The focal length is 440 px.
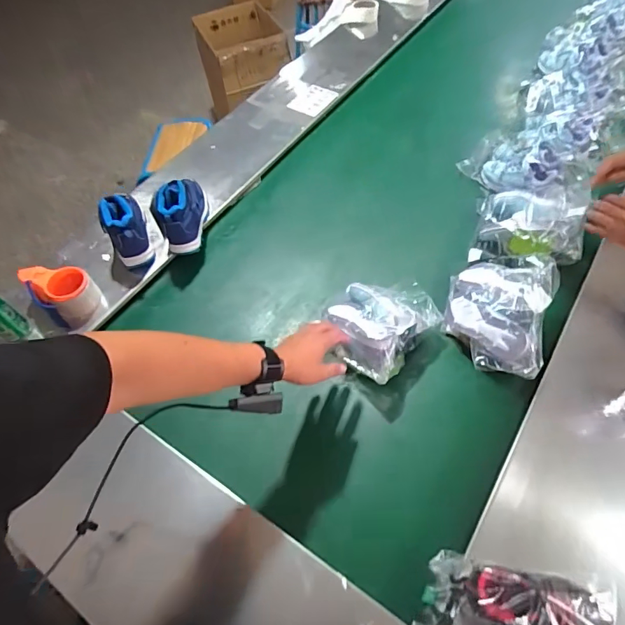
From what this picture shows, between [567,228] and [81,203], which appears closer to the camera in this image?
[567,228]

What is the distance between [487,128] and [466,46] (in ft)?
1.68

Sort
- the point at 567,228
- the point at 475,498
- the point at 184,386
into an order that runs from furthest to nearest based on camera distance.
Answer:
the point at 567,228, the point at 475,498, the point at 184,386

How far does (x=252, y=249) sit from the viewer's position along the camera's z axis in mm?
1069

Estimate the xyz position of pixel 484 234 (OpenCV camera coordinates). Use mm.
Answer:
(367, -166, 941)

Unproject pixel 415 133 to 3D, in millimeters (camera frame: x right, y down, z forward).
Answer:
(296, -516, 1271)

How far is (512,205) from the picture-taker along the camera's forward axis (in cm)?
96.4

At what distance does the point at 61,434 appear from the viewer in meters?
0.36

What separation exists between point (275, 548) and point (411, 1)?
182.3 centimetres

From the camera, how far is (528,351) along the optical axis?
0.75 metres

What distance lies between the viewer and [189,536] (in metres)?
0.70

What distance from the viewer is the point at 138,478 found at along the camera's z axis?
72.6 centimetres

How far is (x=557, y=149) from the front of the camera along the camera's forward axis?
1059 mm

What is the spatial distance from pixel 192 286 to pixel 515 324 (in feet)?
2.22

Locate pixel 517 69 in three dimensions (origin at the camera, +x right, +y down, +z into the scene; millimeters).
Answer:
(644, -764, 1388)

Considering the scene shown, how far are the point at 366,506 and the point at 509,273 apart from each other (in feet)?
1.65

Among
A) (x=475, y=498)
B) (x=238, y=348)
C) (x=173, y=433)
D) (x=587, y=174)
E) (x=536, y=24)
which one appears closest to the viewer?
(x=238, y=348)

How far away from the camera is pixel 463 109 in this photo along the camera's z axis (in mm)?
1310

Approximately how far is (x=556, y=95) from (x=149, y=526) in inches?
55.84

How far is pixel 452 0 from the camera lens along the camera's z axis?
1682mm

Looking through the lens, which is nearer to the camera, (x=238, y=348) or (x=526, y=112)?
(x=238, y=348)

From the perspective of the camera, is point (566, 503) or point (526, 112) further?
point (526, 112)

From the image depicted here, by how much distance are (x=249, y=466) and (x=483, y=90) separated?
4.183 feet
